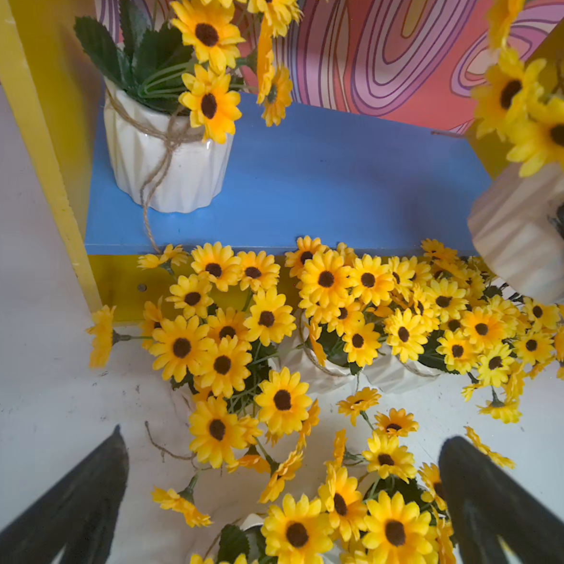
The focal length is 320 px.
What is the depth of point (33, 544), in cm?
6.0
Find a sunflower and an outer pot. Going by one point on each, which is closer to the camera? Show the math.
Sunflower: pixel (182, 345), depth ≈ 19.4 cm
Outer pot: pixel (192, 184), depth ≈ 23.6 cm
Comparison: 19.4 < 23.6
Closer: sunflower
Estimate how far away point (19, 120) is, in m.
0.144
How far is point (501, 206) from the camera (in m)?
0.199
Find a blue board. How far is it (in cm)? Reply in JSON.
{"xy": [374, 184], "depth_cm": 35.6}
